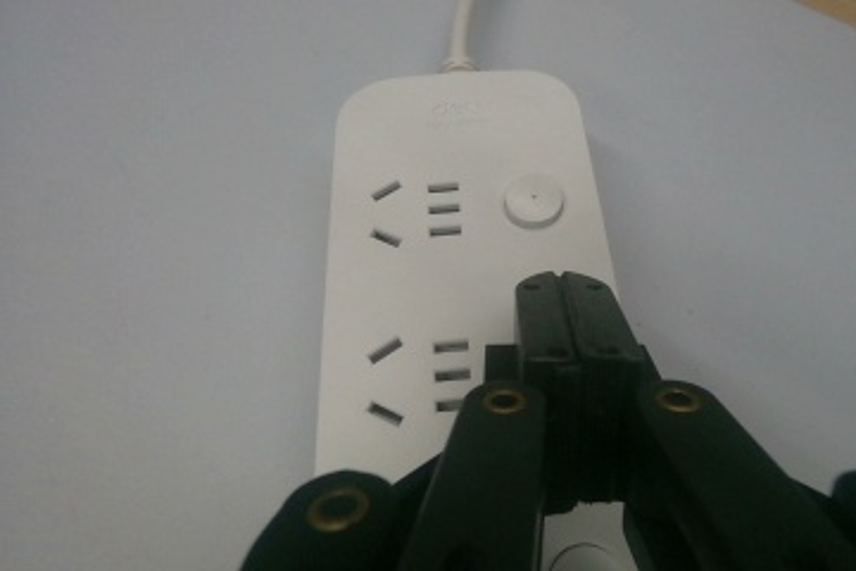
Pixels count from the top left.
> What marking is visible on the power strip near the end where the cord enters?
A faint, pale logo or lettering
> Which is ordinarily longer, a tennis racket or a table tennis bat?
A tennis racket
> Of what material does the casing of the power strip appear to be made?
The casing appears to be made of plastic.
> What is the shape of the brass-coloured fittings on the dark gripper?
Round, ring-like
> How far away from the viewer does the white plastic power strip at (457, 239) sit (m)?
The camera is 0.124 metres from the white plastic power strip at (457, 239).
